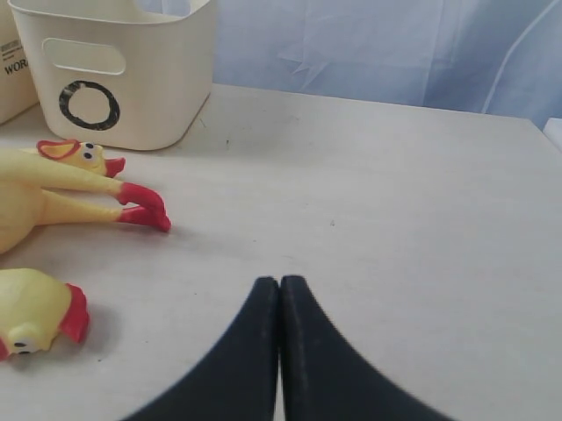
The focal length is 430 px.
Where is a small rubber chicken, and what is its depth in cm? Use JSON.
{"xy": [41, 307], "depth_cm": 27.4}
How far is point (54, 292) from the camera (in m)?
0.285
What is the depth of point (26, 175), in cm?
34.2
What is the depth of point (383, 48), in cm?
73.9
